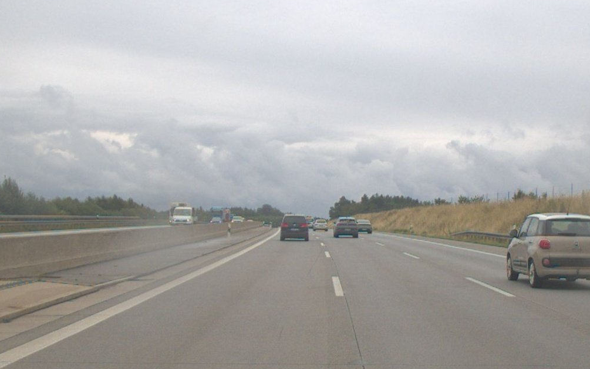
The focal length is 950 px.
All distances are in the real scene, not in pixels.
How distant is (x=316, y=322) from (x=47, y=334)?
3807 millimetres

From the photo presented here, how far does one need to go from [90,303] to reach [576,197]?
5677 cm

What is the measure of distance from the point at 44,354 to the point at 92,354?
1.71ft

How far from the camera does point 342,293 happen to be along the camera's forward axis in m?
19.4

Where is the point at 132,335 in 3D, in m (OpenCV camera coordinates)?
(-2.08, 1.86, 12.34)

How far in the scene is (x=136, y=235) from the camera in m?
35.7

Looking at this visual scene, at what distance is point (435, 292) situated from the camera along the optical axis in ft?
64.7

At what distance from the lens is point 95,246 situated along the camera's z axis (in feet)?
95.1

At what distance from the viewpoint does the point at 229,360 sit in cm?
1024

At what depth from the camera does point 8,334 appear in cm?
1266

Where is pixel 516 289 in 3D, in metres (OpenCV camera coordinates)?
(4.94, 2.22, 20.78)

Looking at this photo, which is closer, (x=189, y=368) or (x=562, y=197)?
(x=189, y=368)

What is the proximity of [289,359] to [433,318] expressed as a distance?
16.0 ft

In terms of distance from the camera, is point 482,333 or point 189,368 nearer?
point 189,368

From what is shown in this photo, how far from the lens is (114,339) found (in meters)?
12.0

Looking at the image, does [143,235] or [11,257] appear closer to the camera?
[11,257]

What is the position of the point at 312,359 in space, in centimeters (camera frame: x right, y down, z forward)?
(19, 180, 1021)

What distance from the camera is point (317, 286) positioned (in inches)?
836

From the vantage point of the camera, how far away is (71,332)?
1276 centimetres

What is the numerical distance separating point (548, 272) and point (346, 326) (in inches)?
322

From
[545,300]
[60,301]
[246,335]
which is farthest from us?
[545,300]

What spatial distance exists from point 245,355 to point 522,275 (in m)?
13.2

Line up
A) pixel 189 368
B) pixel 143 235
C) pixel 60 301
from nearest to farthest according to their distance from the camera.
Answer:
1. pixel 189 368
2. pixel 60 301
3. pixel 143 235
